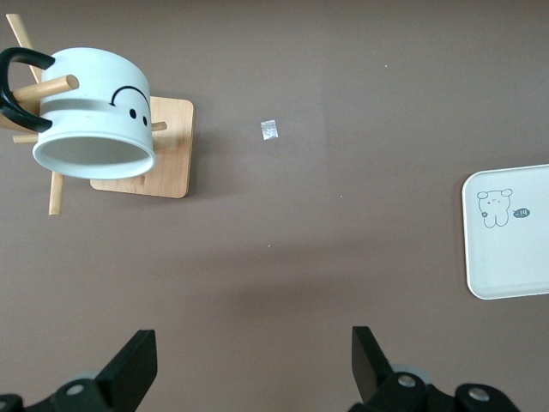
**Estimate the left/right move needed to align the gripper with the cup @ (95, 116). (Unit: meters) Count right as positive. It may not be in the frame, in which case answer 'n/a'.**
-0.13

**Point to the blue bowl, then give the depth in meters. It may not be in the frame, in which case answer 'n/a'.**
n/a

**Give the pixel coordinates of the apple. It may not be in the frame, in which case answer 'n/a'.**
n/a

